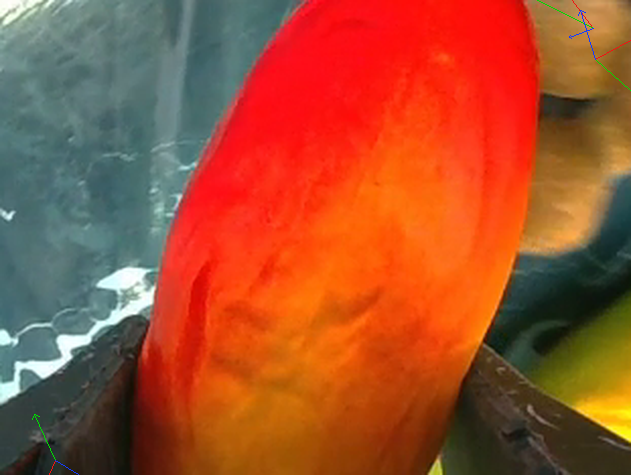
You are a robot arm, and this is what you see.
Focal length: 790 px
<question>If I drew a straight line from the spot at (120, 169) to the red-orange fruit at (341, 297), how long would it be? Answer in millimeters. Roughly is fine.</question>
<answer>145</answer>
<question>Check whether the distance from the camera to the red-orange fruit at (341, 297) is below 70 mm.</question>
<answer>no</answer>
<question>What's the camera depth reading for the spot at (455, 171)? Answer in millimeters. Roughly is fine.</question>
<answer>103</answer>
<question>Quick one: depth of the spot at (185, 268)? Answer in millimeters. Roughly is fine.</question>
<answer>108</answer>
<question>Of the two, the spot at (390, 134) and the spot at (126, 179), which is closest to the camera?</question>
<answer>spot at (390, 134)</answer>
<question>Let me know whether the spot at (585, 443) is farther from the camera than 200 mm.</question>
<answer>no</answer>
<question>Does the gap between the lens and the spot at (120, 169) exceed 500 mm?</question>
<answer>no</answer>
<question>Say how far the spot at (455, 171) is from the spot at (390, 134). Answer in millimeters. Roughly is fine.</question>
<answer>10</answer>
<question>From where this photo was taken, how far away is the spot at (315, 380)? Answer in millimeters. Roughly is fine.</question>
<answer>102</answer>
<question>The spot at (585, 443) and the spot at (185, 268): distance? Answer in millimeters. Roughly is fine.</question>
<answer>55</answer>
